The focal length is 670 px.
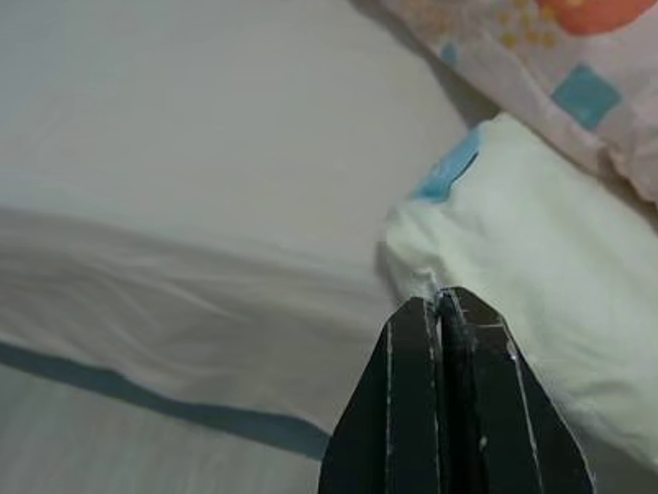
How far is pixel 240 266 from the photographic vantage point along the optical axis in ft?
1.59

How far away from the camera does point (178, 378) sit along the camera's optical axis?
0.62m

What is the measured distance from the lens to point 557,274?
0.35 metres

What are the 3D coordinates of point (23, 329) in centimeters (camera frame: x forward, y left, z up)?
(72.6, 31.3, -8.5)

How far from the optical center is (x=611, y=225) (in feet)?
1.19

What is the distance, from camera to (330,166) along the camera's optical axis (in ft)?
1.62

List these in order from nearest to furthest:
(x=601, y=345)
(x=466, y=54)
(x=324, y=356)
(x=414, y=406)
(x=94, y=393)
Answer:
(x=414, y=406), (x=601, y=345), (x=466, y=54), (x=324, y=356), (x=94, y=393)

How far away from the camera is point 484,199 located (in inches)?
14.43

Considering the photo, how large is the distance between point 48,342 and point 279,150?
0.37m

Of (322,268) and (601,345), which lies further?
(322,268)

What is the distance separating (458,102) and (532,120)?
0.11 meters

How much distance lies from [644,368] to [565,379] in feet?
0.13

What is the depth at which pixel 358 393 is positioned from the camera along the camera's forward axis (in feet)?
0.28

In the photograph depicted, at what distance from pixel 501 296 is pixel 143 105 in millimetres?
363

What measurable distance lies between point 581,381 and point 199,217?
29.1cm

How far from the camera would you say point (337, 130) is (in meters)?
0.51

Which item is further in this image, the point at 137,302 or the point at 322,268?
the point at 137,302

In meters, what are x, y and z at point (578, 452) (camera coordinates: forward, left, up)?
(0.071, -0.027, -0.022)

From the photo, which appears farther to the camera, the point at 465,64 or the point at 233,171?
the point at 233,171

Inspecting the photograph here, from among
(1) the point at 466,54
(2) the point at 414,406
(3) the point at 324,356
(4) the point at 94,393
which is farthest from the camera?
(4) the point at 94,393

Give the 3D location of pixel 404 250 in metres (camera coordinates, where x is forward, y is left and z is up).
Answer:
(0.381, -0.044, -0.002)

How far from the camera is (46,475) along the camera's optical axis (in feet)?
2.95

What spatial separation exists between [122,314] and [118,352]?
0.07 metres
